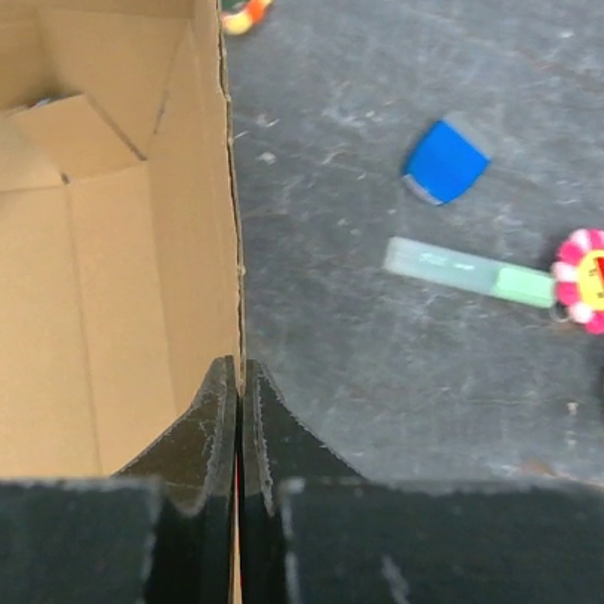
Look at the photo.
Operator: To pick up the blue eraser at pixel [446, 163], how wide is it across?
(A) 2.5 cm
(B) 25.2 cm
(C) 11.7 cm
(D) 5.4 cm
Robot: D
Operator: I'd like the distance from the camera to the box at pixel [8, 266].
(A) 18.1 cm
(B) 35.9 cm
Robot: B
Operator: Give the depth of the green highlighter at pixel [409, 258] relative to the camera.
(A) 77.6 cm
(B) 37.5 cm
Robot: B
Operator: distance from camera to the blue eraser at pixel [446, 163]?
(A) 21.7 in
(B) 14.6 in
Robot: B
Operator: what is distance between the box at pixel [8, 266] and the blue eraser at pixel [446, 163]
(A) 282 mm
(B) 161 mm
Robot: A
